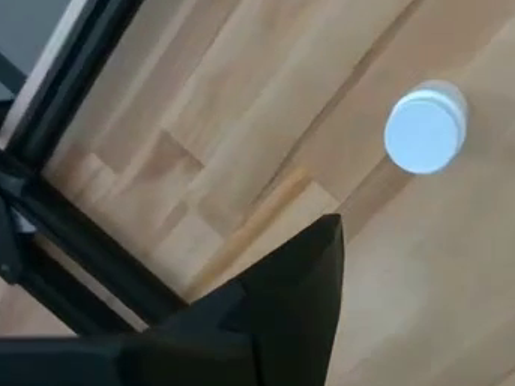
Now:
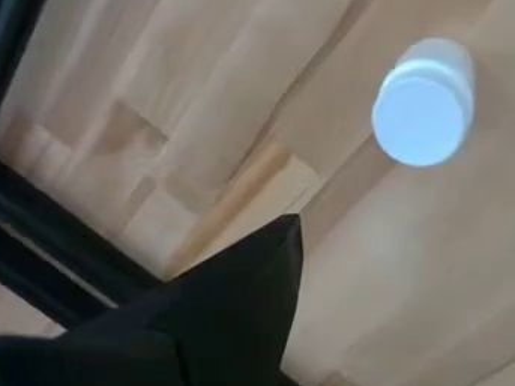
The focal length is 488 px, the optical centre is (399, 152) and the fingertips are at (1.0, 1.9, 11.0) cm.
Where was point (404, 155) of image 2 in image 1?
[412, 166]
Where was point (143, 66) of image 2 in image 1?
[189, 103]
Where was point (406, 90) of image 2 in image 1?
[413, 109]
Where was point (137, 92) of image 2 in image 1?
[181, 125]
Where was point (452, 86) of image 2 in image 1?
[451, 112]
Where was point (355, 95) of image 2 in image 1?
[365, 129]
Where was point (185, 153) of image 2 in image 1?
[217, 180]
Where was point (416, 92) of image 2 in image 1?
[422, 111]
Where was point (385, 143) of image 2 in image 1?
[395, 158]
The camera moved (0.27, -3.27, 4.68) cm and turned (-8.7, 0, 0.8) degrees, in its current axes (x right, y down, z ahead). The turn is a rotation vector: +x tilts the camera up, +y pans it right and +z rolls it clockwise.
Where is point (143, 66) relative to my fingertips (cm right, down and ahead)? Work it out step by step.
In image 1: (189, 103)
Lens distortion: small
Without the rotation = (189, 103) rotated by (8.7, 0, -0.8) degrees = (182, 29)
Parallax in x = 182 - 143 = 39 px
Pixels from centre = 182 - 399 = -217 px
Depth = (focal length * move right - pixels from centre * move ahead) / parallax = (488 * 0.27 - (-217) * 4.68) / 39 = (131.76 - (-1015.56)) / 39 = 1147.32 / 39 = 29.4 cm
Right of the camera = (x - centre x) * depth / focal length = (143 - 399) * 29.4 / 488 = -15.4 cm
Down from the camera = (y - centre y) * depth / focal length = (66 - 152) * 29.4 / 488 = -5.2 cm
Offset = (right, down, depth) - fingertips = (-15.4, -5.2, 29.4) - (1.0, 1.9, 11.0) = (-16.4, -7.1, 18.4) cm
Between the fingers? no
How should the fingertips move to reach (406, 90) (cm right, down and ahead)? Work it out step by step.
In image 1: (413, 109)
Lens distortion: small
Without the rotation = (413, 109) rotated by (8.7, 0, -0.8) degrees = (412, 33)
Parallax in y = 33 - 90 = -57 px
Pixels from centre = 33 - 152 = -119 px
Depth = (focal length * move down - pixels from centre * move ahead) / parallax = (488 * (-3.27) - (-119) * 4.68) / (-57) = (-1595.76 - (-556.92)) / (-57) = -1038.84 / (-57) = 18.2 cm
Right of the camera = (x - centre x) * depth / focal length = (406 - 399) * 18.2 / 488 = 0.3 cm
Down from the camera = (y - centre y) * depth / focal length = (90 - 152) * 18.2 / 488 = -2.3 cm
Offset = (right, down, depth) - fingertips = (0.3, -2.3, 18.2) - (1.0, 1.9, 11.0) = (-0.7, -4.2, 7.2) cm
Between the fingers? no
